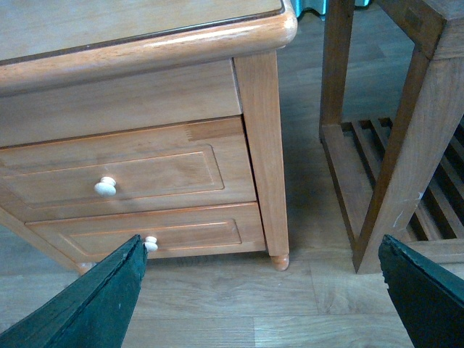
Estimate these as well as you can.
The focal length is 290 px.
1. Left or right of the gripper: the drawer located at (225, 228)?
left
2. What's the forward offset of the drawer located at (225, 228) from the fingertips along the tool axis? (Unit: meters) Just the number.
0.279
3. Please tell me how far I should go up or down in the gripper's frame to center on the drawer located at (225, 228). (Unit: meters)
0.229 down
